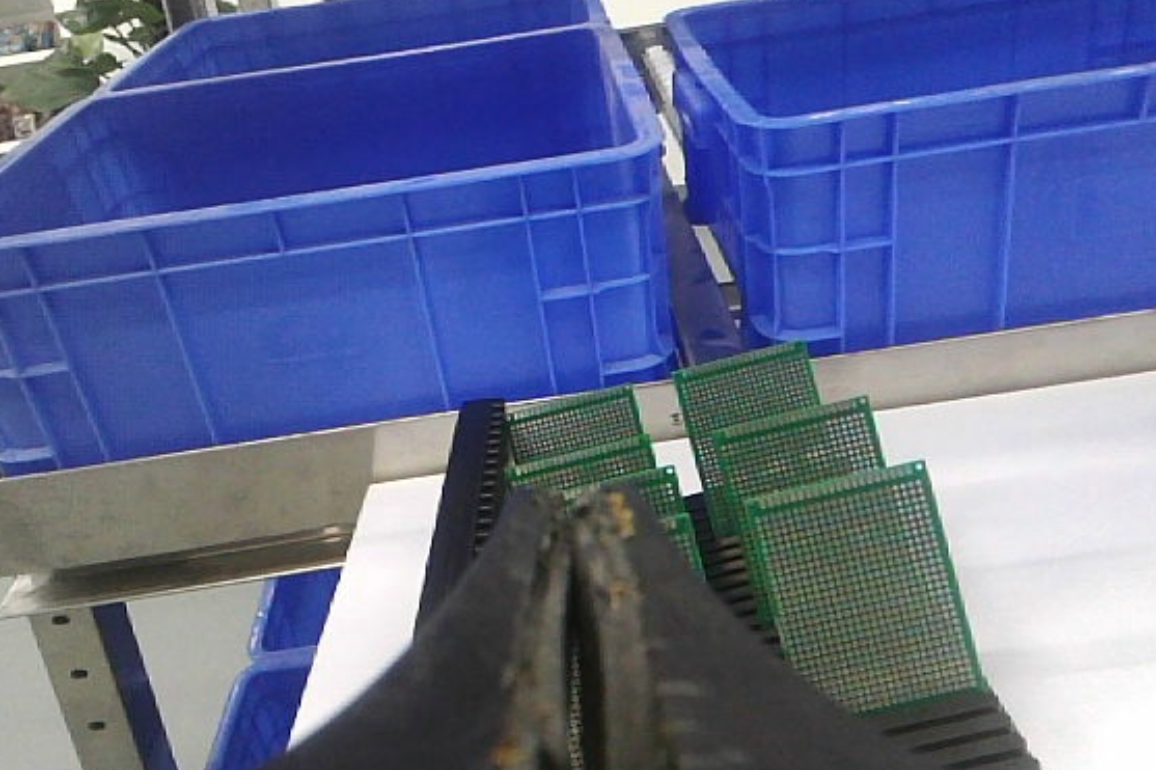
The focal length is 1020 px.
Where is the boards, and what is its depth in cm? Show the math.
Pixel: (858, 575)
Edge pixels: (826, 478), (888, 706)
Size in the image = sqrt((888 - 826)**2 + (706 - 478)**2) = 236 px
True size ~ 7.5 cm
Distance = focal length * true size / size in the image = 1020 * 7.5 / 236 = 32.4 cm
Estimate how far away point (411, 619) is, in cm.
46.9
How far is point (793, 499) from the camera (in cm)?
33.1
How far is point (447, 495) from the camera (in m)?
0.39
